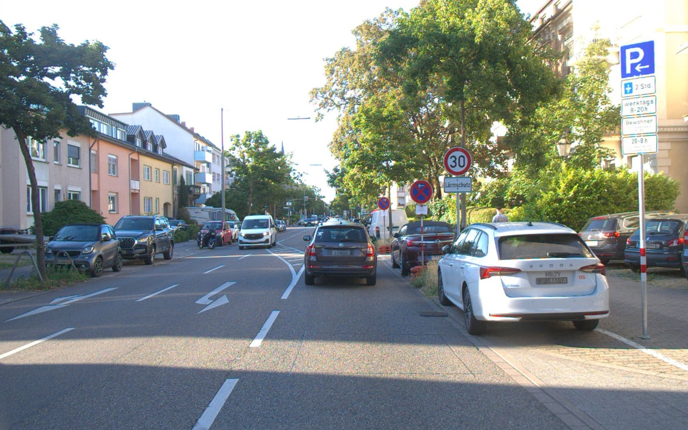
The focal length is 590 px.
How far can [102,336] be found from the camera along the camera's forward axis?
8.09 meters

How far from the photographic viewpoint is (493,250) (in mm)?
7689

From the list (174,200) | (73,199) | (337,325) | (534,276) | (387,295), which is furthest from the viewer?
(174,200)

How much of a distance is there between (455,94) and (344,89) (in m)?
24.4

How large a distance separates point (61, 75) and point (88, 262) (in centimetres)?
515

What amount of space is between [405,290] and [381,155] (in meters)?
15.6

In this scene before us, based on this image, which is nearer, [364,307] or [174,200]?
[364,307]

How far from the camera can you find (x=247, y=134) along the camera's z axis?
52848 millimetres

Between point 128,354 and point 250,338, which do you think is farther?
point 250,338

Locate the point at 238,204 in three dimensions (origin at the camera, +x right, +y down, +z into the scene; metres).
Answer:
(-13.13, -1.29, 73.77)

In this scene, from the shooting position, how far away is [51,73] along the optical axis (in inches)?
619

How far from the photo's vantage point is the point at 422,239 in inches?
595

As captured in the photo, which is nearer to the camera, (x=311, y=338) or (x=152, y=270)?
(x=311, y=338)

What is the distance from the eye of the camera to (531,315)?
721cm

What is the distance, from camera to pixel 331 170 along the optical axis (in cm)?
7955

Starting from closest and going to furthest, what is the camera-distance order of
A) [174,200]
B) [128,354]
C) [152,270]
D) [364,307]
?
1. [128,354]
2. [364,307]
3. [152,270]
4. [174,200]

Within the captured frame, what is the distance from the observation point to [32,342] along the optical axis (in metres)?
8.00

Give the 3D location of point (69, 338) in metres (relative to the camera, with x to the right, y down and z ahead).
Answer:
(-3.79, 1.62, 8.18)

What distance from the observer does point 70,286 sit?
15.4m

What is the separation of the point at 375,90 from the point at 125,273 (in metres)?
19.4

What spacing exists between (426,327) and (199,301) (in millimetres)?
4683

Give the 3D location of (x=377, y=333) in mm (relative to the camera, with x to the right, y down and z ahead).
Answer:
(472, 1557, 8160)

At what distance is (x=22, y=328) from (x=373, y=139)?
20.7 metres
